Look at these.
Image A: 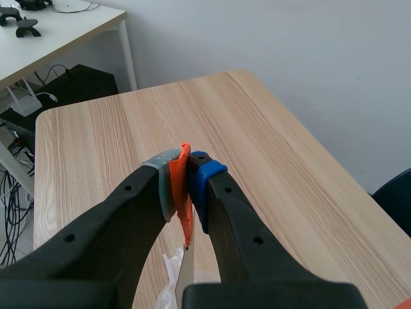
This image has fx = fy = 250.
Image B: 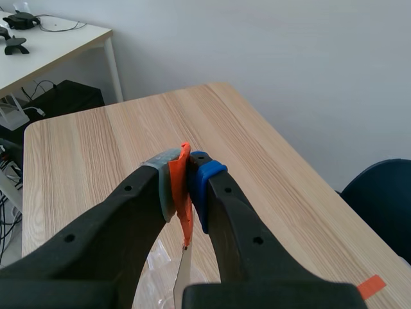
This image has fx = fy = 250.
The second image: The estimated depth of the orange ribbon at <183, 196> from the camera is 11.9 centimetres.
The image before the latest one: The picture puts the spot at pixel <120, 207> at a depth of 7.8 centimetres.
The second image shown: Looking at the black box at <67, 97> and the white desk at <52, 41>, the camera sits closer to the white desk.
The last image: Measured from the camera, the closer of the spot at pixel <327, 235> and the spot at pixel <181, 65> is the spot at pixel <327, 235>.
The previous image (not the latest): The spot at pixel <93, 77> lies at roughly 117.4 centimetres from the camera.
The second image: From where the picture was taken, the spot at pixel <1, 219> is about 119.0 centimetres away.
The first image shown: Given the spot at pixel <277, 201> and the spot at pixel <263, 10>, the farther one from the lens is the spot at pixel <263, 10>.
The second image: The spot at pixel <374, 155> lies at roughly 101.6 centimetres from the camera.
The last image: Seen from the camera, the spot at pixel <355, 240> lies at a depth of 46.5 centimetres.
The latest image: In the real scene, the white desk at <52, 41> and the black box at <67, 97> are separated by 26.1 centimetres, point to point.
